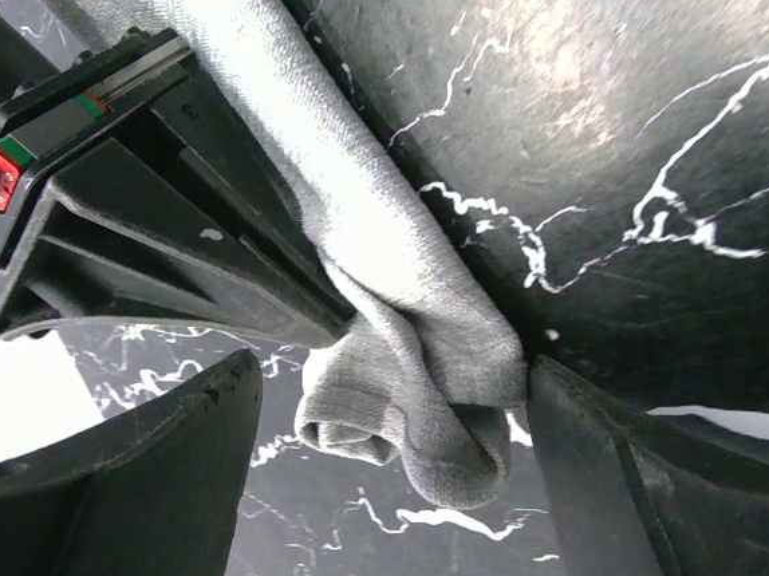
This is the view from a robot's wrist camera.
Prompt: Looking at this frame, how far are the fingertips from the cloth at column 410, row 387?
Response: Around 0.8 cm

